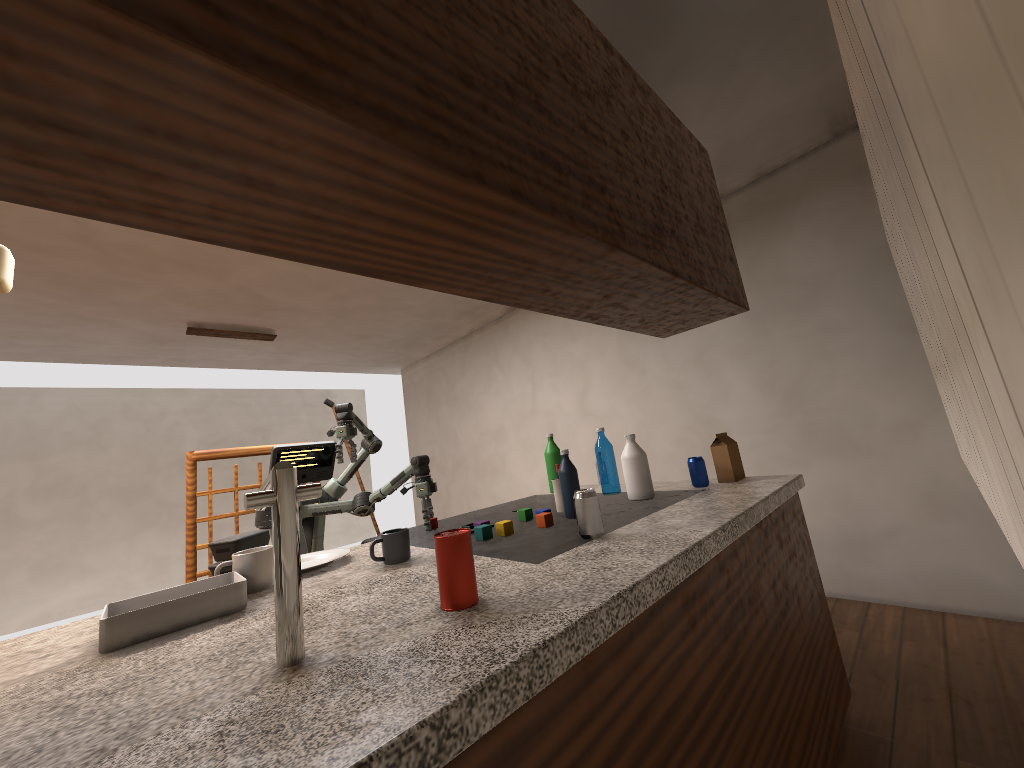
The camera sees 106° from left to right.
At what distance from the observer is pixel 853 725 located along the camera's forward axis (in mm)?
1352

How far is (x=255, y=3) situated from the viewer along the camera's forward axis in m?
0.461

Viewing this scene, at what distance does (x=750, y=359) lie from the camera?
2611 millimetres

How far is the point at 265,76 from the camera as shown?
0.449 meters

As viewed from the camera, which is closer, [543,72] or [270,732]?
[270,732]

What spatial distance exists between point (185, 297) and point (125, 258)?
60.0 centimetres

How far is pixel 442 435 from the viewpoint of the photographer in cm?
531.7

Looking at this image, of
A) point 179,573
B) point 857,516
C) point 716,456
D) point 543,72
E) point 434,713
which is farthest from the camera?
point 179,573

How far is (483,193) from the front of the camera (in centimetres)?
68.8

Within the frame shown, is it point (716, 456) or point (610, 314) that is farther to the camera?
point (716, 456)

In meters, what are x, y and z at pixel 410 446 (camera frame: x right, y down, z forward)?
(-1.558, 0.960, 5.957)

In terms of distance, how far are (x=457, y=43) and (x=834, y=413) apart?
2.671 m

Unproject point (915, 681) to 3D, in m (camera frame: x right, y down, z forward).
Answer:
(1.577, 1.163, 1.516)

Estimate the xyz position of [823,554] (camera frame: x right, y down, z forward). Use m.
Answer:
(1.858, 1.017, 2.315)

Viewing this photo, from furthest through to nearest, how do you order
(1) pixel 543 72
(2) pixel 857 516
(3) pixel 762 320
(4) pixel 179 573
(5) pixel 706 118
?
(4) pixel 179 573 → (3) pixel 762 320 → (2) pixel 857 516 → (5) pixel 706 118 → (1) pixel 543 72

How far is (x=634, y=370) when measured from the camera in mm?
3233

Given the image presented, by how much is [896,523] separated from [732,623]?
1.953 meters

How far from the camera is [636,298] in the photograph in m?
1.330

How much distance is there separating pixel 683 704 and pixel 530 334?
141.13 inches

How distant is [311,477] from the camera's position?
5.691ft

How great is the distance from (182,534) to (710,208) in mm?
6831

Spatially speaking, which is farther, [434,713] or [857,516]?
[857,516]

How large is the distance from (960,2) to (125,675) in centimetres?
101.5
